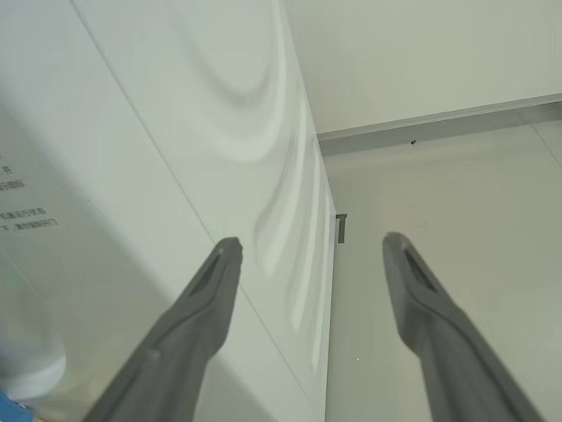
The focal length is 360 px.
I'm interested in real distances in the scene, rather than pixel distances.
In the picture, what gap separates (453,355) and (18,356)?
1.230ft

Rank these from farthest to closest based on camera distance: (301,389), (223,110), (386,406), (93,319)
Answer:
(386,406), (301,389), (223,110), (93,319)

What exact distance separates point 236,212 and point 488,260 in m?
0.48

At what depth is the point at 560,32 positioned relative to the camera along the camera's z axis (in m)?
0.61

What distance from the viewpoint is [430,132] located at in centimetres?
86.0

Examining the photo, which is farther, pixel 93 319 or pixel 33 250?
pixel 93 319

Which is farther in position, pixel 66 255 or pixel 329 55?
pixel 329 55

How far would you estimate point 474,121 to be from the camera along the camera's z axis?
2.766 feet

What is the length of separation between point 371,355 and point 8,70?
515mm

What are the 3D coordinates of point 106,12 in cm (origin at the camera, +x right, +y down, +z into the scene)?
(-8.0, -9.1, 16.5)

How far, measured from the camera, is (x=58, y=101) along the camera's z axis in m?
0.14

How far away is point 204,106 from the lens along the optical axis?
0.24 meters

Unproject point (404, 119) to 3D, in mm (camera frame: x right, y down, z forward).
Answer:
(278, -207, 774)

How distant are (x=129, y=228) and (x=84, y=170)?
3.3 cm

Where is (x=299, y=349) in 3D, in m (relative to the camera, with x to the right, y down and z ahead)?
(0.021, 0.151, 0.391)

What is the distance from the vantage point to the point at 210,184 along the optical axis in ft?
0.81

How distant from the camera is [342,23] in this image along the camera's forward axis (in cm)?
64.9

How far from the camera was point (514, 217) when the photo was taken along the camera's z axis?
1.980ft

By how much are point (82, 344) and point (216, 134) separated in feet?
0.53

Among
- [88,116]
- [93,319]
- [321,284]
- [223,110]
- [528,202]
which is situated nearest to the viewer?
[88,116]

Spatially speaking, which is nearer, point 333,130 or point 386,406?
point 386,406

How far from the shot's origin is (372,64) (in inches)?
27.38

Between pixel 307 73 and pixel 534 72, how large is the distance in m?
0.47
